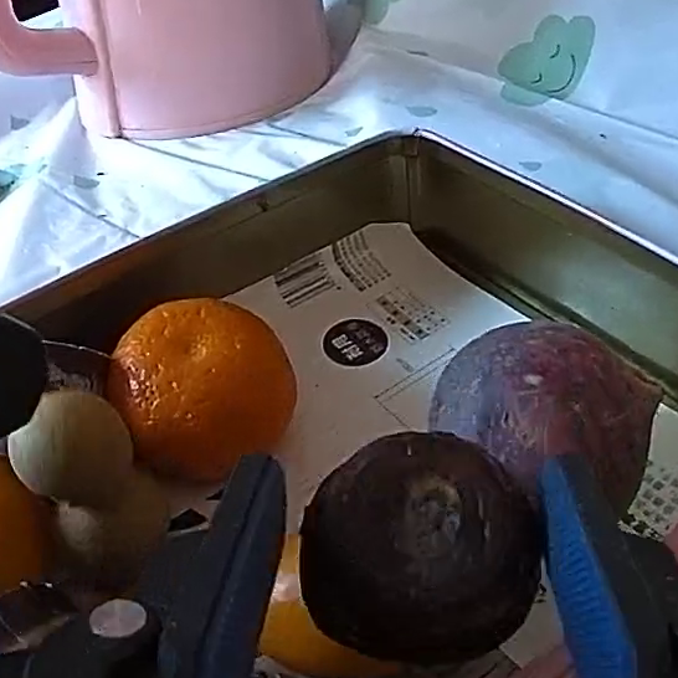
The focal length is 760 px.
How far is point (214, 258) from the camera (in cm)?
21.4
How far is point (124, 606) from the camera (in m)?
0.077
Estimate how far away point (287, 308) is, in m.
0.234
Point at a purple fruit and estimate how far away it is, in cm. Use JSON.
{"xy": [542, 404], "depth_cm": 14.3}
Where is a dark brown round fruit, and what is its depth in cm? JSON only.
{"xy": [420, 546], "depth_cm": 10.6}
